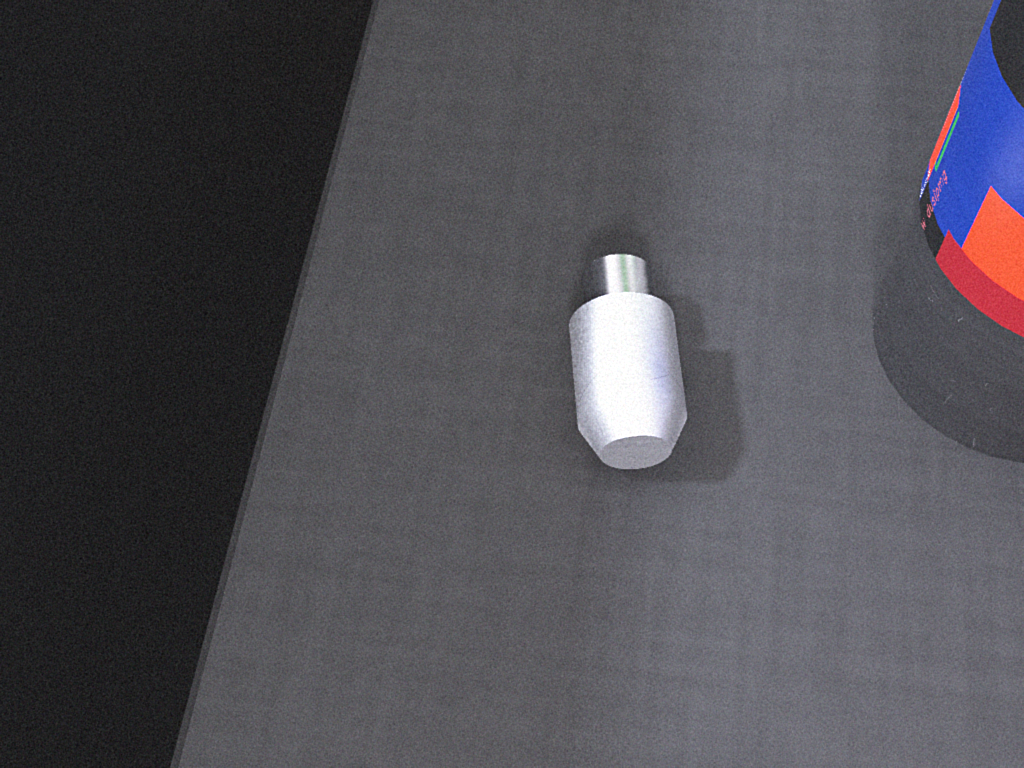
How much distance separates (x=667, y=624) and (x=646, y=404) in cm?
4.1

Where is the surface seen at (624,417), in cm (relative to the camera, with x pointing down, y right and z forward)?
(0.6, 2.1, 26.3)

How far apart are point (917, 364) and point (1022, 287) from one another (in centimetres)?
4.0

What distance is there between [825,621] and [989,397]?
5.3 centimetres

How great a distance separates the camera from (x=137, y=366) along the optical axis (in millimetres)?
379

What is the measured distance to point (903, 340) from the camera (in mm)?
278

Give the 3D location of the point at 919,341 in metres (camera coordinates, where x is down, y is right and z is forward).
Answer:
(-0.008, 0.080, 0.272)

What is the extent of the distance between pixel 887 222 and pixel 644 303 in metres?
0.071

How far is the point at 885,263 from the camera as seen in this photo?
1.001 feet

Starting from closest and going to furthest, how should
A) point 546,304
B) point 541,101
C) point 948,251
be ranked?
point 948,251 < point 546,304 < point 541,101

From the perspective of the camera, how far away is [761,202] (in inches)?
12.35

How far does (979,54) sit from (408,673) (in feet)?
0.481

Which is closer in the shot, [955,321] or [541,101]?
[955,321]

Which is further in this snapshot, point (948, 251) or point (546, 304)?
point (546, 304)

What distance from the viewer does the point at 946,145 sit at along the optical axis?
247 millimetres

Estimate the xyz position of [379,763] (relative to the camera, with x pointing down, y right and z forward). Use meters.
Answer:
(0.068, -0.024, 0.248)

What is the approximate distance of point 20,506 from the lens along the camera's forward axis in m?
0.312

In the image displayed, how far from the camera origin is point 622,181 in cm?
31.7

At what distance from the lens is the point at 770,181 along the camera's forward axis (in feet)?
1.039

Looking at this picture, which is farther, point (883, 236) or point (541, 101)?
point (541, 101)

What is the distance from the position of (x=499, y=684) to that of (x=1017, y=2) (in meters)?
0.145

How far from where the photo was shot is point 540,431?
283 mm

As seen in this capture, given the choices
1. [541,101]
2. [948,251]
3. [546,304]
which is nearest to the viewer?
[948,251]
